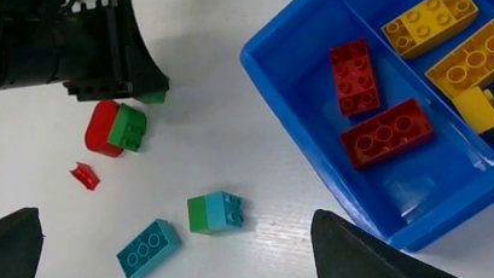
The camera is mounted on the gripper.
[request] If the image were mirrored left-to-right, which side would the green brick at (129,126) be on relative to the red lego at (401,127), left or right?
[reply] right
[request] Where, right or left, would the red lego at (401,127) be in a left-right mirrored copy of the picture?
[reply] left
